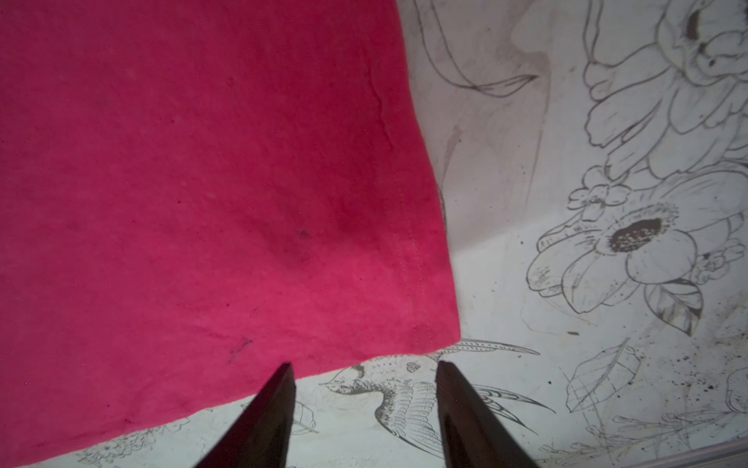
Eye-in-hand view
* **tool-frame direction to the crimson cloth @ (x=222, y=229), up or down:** up
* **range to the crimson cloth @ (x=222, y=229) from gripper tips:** 82 mm
